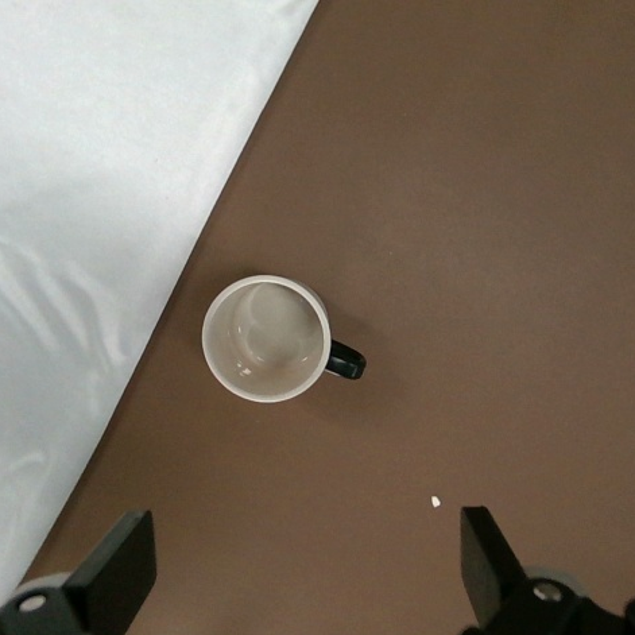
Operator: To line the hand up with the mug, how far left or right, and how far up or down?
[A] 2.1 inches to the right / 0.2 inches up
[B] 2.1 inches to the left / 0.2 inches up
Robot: [B]
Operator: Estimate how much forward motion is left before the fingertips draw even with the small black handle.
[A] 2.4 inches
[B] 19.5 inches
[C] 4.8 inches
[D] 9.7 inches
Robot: [D]
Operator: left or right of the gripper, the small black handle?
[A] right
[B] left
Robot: [A]
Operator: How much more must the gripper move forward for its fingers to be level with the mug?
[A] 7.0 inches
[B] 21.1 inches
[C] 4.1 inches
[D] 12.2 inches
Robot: [D]
